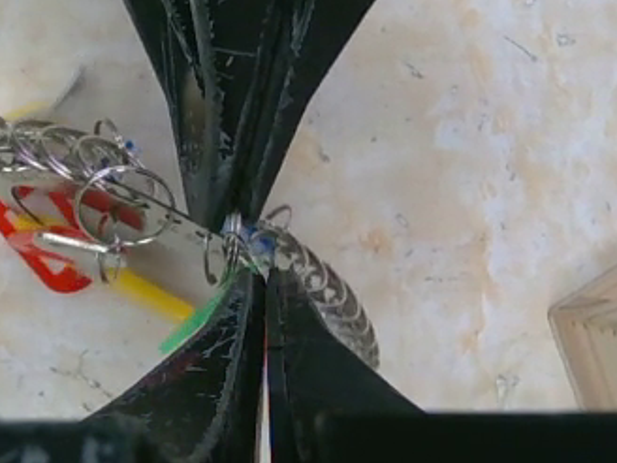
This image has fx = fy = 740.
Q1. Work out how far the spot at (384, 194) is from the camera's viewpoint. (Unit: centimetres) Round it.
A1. about 29 cm

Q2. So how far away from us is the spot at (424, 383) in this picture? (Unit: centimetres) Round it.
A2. about 30 cm

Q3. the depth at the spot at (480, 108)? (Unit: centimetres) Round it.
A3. about 31 cm

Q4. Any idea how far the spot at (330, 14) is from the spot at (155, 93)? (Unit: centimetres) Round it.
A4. about 15 cm

